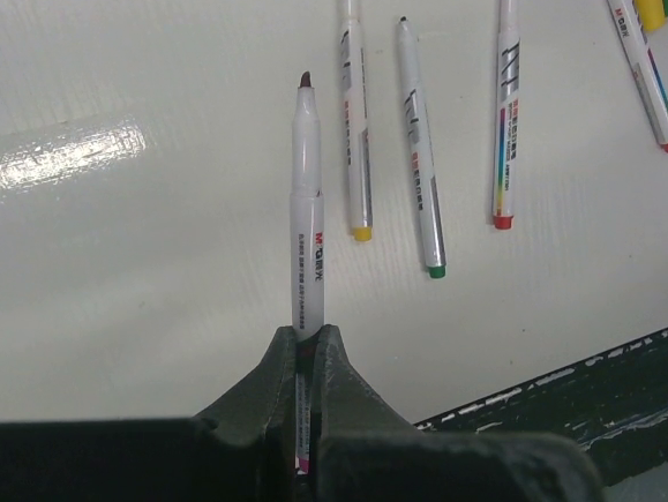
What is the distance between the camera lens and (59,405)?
0.220m

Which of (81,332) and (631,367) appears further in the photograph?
(631,367)

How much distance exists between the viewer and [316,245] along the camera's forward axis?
0.125 meters

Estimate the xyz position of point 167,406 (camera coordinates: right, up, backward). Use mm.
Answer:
(-87, -82, -234)

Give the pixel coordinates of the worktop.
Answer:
[134,267]

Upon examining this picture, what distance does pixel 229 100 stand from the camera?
0.660 ft

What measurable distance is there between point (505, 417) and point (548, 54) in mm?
218

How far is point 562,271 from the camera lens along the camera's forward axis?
271mm

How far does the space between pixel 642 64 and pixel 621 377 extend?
0.202 meters

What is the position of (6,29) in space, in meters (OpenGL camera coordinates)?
(-0.128, 0.086, -0.175)

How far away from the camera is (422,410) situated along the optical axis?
10.79 inches

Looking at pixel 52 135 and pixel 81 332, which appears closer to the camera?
pixel 52 135

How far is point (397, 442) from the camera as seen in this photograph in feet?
0.110

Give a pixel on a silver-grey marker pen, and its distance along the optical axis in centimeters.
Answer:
[307,209], 12.2 centimeters

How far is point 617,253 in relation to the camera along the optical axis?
27.8 cm

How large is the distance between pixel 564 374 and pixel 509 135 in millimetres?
166

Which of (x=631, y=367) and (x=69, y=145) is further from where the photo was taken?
(x=631, y=367)

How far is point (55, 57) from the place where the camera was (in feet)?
0.596

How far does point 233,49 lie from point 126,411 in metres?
0.185
